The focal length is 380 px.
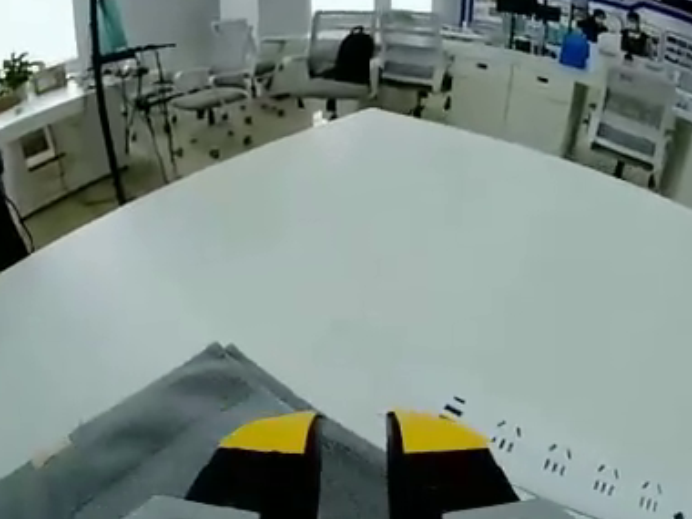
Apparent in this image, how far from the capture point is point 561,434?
0.724ft

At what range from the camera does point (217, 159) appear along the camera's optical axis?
2456 mm

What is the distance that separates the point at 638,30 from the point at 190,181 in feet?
19.586

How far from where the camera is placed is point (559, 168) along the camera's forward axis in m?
0.596

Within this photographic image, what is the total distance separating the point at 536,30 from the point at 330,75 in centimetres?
404.5

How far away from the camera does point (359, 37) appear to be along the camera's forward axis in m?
2.179

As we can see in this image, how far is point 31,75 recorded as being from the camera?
1.767 m

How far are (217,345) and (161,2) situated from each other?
468.8 centimetres

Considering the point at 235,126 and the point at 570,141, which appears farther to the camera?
the point at 235,126

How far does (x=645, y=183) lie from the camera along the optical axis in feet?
6.464

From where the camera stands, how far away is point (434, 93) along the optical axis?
229.2cm

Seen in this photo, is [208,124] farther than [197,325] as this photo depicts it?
Yes

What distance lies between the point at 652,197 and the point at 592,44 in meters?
2.456

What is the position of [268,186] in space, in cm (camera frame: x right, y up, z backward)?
(-10.7, 10.0, -51.8)

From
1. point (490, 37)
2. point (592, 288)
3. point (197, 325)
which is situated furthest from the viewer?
point (490, 37)

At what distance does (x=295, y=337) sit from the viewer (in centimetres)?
30.2

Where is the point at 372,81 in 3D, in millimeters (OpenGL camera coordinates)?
(162, 1073, -2144)
